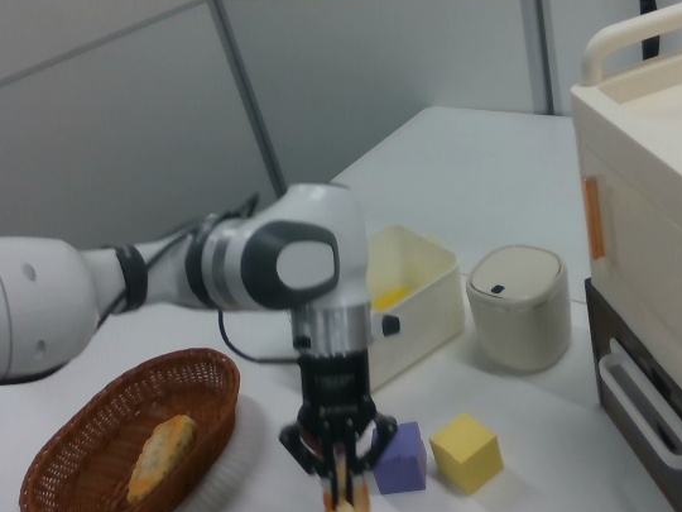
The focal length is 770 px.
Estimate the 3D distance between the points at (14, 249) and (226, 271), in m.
0.202
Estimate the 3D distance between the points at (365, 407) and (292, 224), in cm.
22.6
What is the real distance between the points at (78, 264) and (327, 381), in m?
0.302
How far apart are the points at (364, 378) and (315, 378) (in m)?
0.053
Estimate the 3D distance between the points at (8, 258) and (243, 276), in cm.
21.1
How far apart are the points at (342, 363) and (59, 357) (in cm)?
30.4
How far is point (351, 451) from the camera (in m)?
0.826
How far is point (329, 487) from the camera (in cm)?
83.8
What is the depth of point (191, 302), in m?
0.786
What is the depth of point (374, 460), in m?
0.834
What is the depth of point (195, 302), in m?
0.784
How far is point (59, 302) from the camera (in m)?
0.552
